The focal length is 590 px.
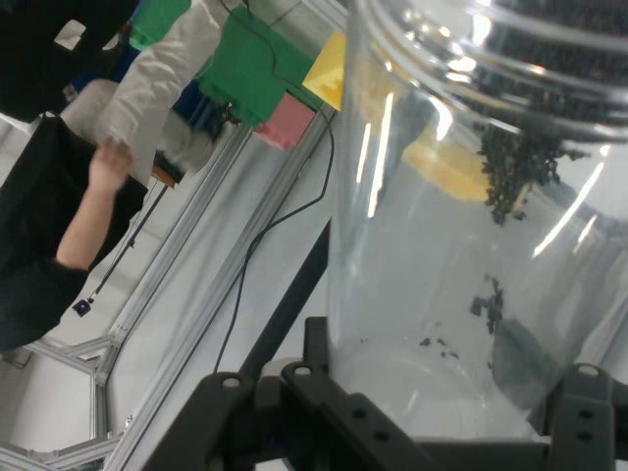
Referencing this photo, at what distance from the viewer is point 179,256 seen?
3.202 metres

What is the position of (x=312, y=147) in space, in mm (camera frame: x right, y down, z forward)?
(-8, -342, 2308)

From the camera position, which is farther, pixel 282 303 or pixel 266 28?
pixel 266 28

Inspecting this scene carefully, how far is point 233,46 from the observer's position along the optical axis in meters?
2.162

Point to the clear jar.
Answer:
(442,245)

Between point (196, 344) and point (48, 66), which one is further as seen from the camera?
point (196, 344)

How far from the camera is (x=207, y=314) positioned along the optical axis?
222.0 centimetres

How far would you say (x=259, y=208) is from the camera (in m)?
2.303

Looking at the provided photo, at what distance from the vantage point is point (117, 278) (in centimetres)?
369.1

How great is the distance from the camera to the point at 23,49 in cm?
98.8

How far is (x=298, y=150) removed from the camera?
229.7 cm

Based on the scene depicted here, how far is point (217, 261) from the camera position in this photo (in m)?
2.469

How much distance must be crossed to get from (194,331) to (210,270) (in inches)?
13.47

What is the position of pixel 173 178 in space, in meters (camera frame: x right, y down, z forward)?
(-0.632, -0.256, 2.658)

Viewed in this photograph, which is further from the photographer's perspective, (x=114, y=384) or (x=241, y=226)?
(x=114, y=384)

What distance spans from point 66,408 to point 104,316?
60.6 cm

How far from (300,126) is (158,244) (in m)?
1.689

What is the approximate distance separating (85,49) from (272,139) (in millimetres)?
1293
